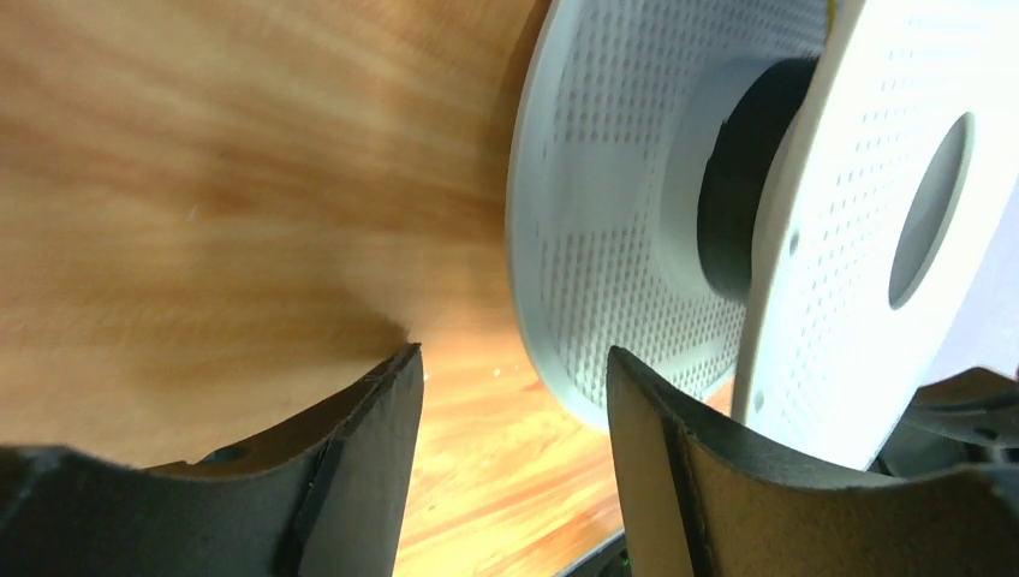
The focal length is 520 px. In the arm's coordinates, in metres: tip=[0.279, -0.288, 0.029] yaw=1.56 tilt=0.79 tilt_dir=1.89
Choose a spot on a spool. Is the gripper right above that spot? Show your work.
Spool: at (663, 171)
Where the gripper would land: (465, 317)
Error right in the picture ≈ 0.077 m
Error up in the picture ≈ 0.030 m
Picture right, in the arm's axes = (cos(yaw), sin(yaw)) = (cos(1.56), sin(1.56)) = (0.011, 1.000)
Picture up, in the arm's axes = (-sin(yaw), cos(yaw)) = (-1.000, 0.011)
Move = error right · picture right + error up · picture up = 0.077 · (0.011, 1.000) + 0.030 · (-1.000, 0.011) = (-0.029, 0.077) m
New position = tip + move = (0.279, -0.288) + (-0.029, 0.077) = (0.250, -0.211) m
Length of the move = √((-0.029)² + 0.077²) = 0.082 m
Lined up (within 0.02 m)? 0.082 ≥ 0.02, so no
